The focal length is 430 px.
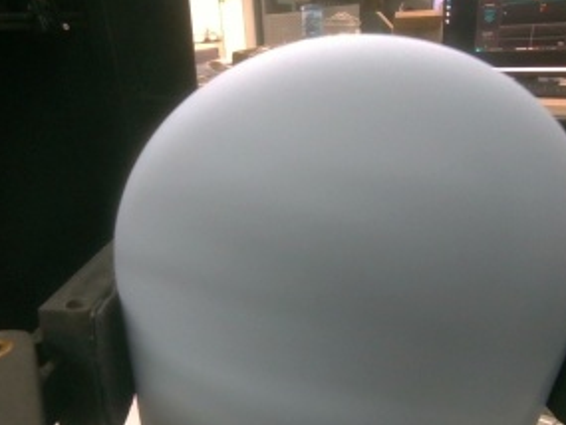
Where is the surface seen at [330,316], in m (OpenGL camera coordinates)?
(0.007, -0.015, -0.062)

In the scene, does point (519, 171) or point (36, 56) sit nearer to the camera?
point (519, 171)

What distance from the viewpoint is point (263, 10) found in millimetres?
4711

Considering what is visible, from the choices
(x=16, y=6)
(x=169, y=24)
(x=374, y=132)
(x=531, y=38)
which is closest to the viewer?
(x=374, y=132)

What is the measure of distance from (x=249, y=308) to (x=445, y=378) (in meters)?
0.03

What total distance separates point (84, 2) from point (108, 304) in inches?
52.08

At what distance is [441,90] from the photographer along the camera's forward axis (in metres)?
0.06

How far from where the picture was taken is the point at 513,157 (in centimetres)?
6.0

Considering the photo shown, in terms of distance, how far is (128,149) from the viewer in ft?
4.43

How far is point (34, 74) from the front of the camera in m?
1.13

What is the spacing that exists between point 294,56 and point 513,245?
1.64 inches

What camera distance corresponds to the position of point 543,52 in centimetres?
149.1

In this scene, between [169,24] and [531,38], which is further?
[531,38]

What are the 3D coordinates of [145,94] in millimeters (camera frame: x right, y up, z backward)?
(-415, 358, -1311)

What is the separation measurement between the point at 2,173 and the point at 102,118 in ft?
1.02

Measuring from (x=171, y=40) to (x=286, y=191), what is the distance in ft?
4.45

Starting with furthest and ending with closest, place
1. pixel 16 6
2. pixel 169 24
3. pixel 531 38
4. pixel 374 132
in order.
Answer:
1. pixel 531 38
2. pixel 169 24
3. pixel 16 6
4. pixel 374 132

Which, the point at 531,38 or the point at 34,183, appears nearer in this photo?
the point at 34,183

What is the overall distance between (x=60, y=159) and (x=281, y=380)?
1.33 m

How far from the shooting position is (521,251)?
0.199 ft

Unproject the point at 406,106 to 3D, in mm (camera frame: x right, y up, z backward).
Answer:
(17, 15, -61)

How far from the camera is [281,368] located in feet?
0.21

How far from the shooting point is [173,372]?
7.1 cm
